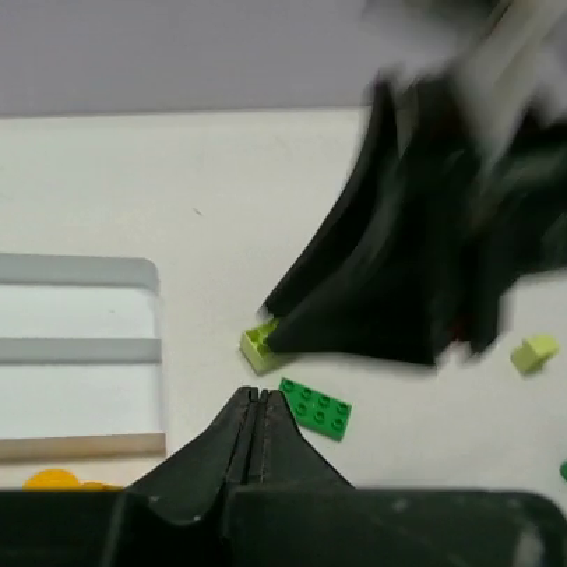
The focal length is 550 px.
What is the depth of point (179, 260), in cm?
52.0
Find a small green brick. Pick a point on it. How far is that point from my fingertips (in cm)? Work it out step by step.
Where the fingertips would meet: at (260, 402), depth ≈ 14.9 cm
Small green brick: at (254, 345), depth ≈ 45.8 cm
Forward = object depth - fingertip depth = 45.8 - 14.9 = 30.9 cm
Right of the fingertips ≈ -1.6 cm
Down from the fingertips ≈ -1.3 cm
Total distance = √(forward² + right² + down²) = √(30.9² + (-1.6)² + (-1.3)²) = 31.0 cm
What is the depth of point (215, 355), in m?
0.47
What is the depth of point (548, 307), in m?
0.61
